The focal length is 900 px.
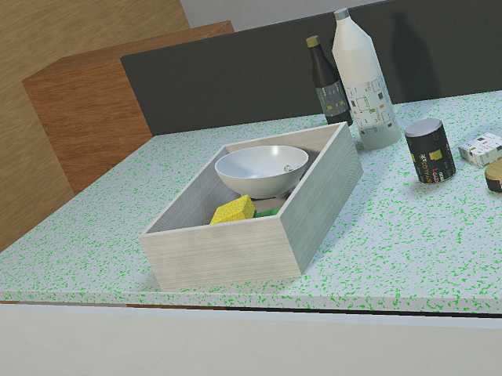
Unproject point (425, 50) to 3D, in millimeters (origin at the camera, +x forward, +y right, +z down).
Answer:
(2097, 406, -320)

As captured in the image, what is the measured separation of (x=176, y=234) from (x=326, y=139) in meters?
0.423

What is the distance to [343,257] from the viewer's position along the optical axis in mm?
1586

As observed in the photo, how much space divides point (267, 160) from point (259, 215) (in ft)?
0.729

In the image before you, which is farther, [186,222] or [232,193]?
[232,193]

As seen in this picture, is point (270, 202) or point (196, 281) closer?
point (196, 281)

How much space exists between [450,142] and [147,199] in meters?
0.764

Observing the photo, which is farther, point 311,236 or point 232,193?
point 232,193

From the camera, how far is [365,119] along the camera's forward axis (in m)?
1.963

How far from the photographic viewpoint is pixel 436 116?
6.703 feet

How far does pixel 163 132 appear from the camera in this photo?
268.3 cm

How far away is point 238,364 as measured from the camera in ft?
4.368

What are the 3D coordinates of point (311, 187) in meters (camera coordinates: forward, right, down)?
(1.663, 0.112, -0.001)

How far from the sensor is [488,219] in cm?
152.6

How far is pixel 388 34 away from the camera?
212.6cm

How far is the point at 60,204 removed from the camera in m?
4.516

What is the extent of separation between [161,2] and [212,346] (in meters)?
3.959
